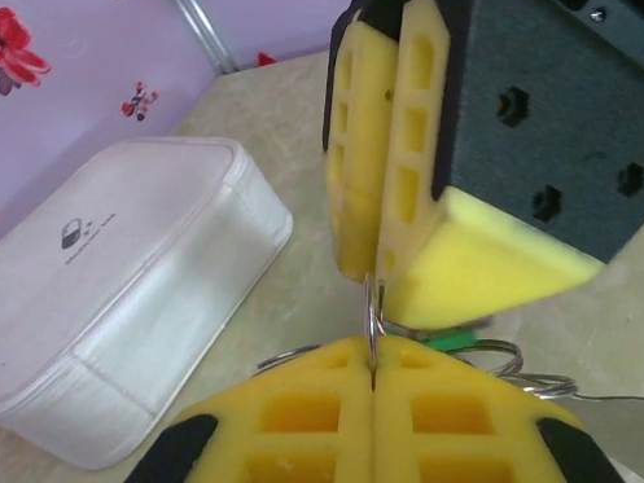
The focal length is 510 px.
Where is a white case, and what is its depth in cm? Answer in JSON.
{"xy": [90, 314], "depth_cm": 33.2}
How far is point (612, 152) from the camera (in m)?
0.084
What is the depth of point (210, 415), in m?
0.065
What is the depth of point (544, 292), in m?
0.090
